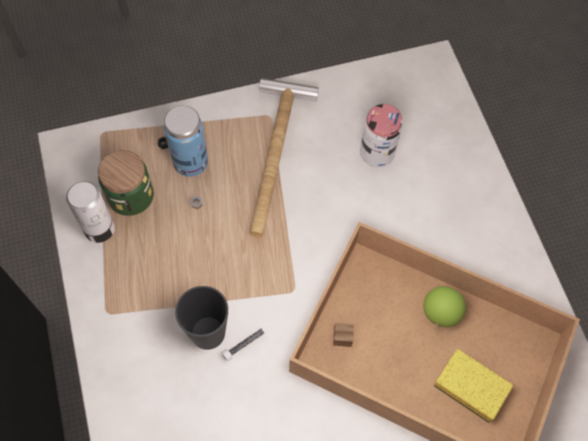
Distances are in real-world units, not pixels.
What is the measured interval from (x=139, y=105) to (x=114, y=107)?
0.269 feet

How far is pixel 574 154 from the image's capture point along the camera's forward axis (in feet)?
8.229

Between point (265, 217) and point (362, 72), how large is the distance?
14.68 inches

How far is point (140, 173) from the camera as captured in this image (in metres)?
1.288

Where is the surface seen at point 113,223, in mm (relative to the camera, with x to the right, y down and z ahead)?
(-312, 4, 1340)

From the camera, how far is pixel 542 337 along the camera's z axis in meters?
1.277

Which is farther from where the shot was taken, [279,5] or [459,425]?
[279,5]

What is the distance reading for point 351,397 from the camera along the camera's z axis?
1.201 meters

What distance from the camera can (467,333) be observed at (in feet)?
4.193

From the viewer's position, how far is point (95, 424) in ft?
3.963

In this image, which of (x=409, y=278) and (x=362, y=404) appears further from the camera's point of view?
(x=409, y=278)

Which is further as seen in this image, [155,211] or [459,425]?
[155,211]

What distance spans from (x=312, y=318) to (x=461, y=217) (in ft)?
1.152

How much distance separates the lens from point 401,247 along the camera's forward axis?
1.279 meters

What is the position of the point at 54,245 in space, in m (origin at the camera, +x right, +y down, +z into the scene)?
(-0.725, 0.074, 2.342)

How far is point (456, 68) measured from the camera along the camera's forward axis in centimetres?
151.1

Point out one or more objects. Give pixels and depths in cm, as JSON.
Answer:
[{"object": "jar", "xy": [126, 182], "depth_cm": 127.9}, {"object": "can", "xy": [90, 212], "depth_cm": 123.2}]

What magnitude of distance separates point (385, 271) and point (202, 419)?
0.390 m
